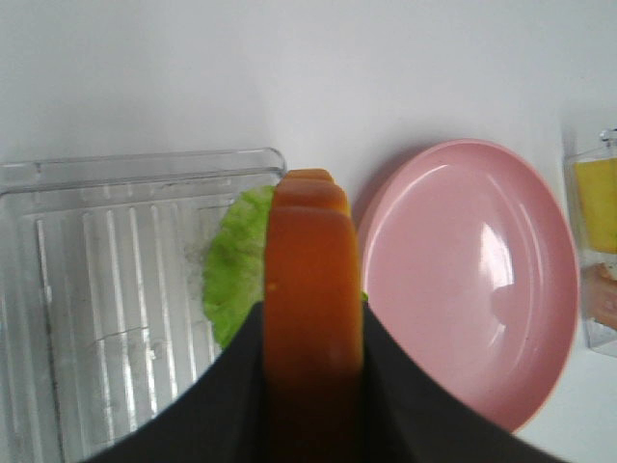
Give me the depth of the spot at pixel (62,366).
Around 23.5 cm.
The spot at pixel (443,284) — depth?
Around 35.0 cm.
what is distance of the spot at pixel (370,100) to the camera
Around 34.0 cm.
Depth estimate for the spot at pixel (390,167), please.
Around 34.3 cm.
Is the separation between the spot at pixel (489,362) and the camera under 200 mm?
No.
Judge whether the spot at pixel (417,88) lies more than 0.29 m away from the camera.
Yes.
